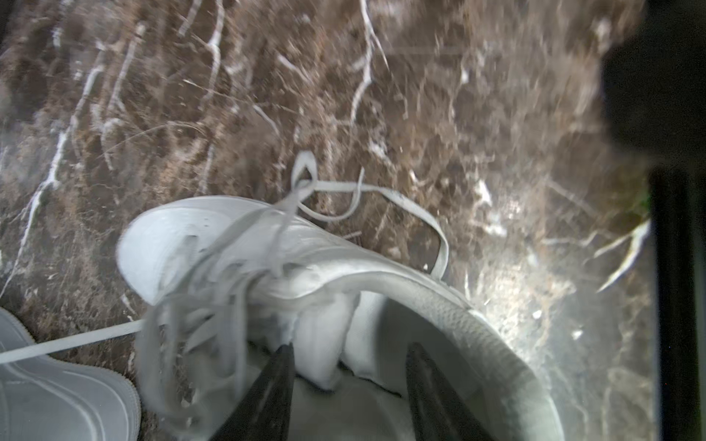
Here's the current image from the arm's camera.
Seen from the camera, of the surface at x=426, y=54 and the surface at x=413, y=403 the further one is the surface at x=426, y=54.
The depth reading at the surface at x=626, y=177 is 181mm.
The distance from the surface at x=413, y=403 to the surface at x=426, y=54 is 243mm.
